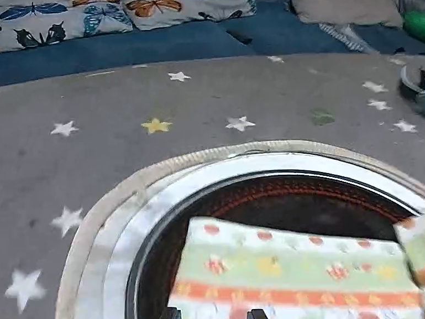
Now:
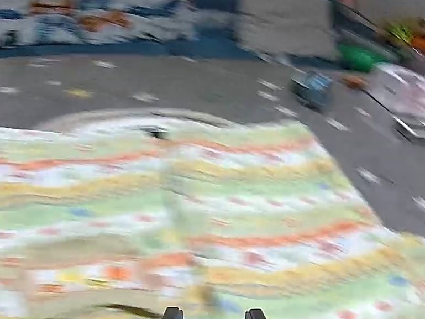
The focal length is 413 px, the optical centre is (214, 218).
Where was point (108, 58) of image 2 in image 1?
[179, 66]
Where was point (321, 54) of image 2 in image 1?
[385, 21]
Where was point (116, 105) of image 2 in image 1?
[208, 141]
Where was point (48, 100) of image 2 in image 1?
[120, 141]
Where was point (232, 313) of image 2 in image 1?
out of view
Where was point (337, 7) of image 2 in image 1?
out of view
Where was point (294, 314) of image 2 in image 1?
out of view
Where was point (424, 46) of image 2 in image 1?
out of view
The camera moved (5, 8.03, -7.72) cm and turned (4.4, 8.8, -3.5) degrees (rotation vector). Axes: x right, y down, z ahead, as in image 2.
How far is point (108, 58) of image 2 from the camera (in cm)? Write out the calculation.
Same point in image 1: (179, 66)
Lens distortion: too large to triangulate
Estimated depth ≈ 53.4 cm
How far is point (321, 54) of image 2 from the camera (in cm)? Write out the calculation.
Same point in image 1: (385, 21)
Lens distortion: too large to triangulate
Estimated depth ≈ 203.0 cm
